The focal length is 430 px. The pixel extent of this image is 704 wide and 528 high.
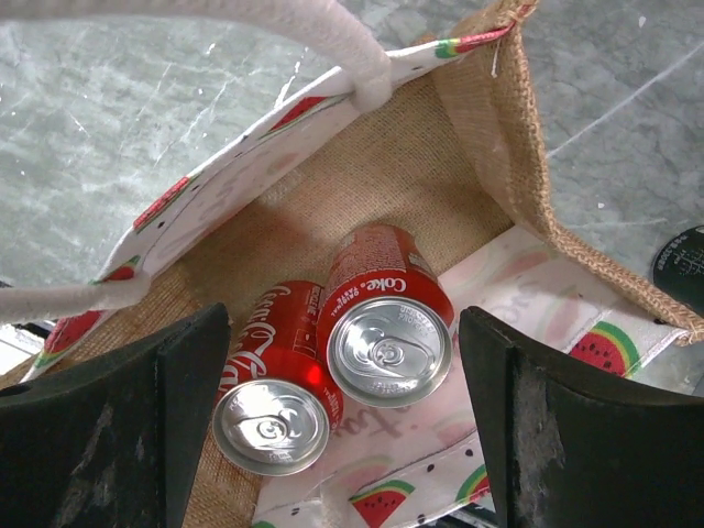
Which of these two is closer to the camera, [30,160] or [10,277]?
[30,160]

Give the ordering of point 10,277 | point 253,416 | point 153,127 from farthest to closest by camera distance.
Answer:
point 10,277
point 153,127
point 253,416

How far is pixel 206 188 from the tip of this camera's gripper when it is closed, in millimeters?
71

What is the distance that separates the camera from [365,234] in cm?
24.8

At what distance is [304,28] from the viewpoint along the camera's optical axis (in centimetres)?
7.8

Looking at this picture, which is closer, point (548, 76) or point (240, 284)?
point (548, 76)

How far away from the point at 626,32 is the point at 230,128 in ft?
0.791

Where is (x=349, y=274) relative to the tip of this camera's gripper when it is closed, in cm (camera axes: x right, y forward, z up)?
(-0.2, 4.9, 1.1)

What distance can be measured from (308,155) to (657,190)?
0.226 m

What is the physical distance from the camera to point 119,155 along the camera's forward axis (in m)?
0.270

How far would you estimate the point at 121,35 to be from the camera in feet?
0.815

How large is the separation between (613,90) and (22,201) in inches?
14.96

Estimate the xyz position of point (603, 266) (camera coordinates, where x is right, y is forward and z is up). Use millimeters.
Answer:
(77, 136, -2)

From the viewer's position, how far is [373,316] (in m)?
0.180

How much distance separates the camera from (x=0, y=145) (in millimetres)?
268

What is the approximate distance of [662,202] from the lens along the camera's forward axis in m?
0.281

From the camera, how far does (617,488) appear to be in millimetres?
62

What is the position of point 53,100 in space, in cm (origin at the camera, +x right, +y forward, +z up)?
(-18.6, 26.0, 9.7)

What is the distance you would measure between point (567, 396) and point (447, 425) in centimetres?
13.7

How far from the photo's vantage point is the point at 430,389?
18.8 centimetres

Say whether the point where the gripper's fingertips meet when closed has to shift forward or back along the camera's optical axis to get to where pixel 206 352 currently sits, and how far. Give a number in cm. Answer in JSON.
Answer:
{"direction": "back", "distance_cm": 2.0}

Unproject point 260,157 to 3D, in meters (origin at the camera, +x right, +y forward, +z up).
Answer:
(-0.045, 0.196, 0.047)

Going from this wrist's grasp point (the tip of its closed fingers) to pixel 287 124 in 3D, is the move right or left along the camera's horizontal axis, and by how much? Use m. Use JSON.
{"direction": "left", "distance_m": 0.021}

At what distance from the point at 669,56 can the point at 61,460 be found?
333 millimetres

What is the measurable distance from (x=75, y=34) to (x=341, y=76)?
223 mm

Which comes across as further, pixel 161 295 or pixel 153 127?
pixel 153 127

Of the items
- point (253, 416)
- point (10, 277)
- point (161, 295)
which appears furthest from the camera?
point (10, 277)
